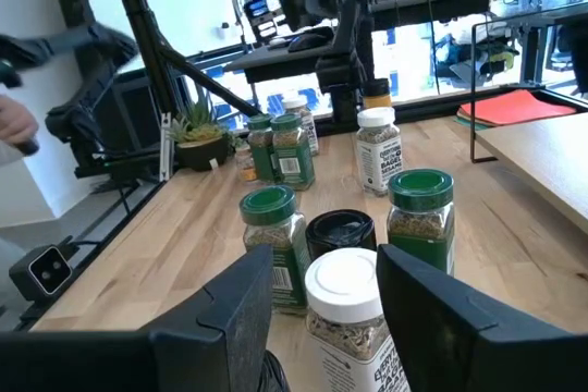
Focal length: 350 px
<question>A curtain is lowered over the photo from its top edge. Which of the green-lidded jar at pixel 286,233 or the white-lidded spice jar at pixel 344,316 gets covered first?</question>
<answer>the green-lidded jar</answer>
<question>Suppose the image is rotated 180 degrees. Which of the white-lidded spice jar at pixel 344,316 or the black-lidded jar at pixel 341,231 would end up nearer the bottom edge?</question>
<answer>the black-lidded jar</answer>
